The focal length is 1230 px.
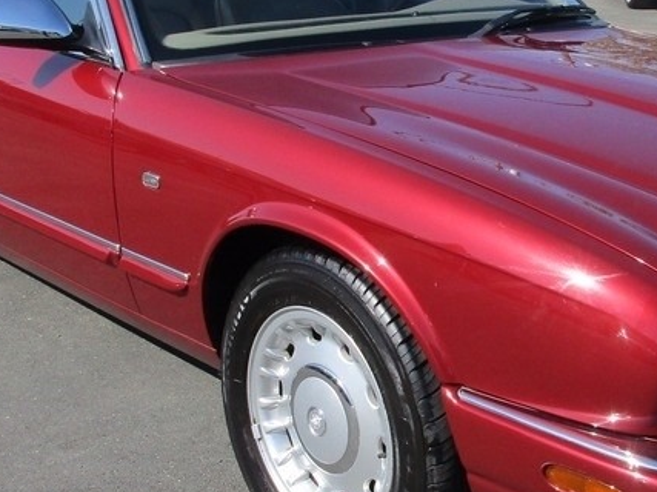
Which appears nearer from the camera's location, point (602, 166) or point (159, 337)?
point (602, 166)

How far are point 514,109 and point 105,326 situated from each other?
204cm

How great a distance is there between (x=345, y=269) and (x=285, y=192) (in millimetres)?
250

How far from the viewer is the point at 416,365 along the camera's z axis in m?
2.41

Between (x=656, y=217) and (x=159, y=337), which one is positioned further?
(x=159, y=337)

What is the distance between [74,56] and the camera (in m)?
3.47

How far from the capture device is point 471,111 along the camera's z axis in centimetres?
289

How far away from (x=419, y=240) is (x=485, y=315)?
0.21 meters

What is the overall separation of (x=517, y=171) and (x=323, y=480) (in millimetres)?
863

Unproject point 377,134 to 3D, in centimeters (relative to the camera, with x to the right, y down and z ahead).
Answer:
(11, -24, 271)

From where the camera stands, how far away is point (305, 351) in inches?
109

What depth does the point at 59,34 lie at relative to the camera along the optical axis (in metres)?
3.37

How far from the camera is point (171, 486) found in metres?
3.28

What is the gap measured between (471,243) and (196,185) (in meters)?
0.91

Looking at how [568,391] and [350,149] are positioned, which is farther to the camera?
[350,149]

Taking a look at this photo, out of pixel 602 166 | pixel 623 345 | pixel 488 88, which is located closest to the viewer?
pixel 623 345

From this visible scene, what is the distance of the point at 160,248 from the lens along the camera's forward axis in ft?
10.4

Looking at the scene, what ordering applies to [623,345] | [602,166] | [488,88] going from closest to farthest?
1. [623,345]
2. [602,166]
3. [488,88]

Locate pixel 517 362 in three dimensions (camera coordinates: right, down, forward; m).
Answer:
(0.35, 0.21, 2.23)

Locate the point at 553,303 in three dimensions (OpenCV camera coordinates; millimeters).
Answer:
(397, 102, 2156)

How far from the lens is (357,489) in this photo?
2.73 metres

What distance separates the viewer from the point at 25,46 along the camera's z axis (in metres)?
3.61

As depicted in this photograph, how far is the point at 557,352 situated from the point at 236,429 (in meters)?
1.08
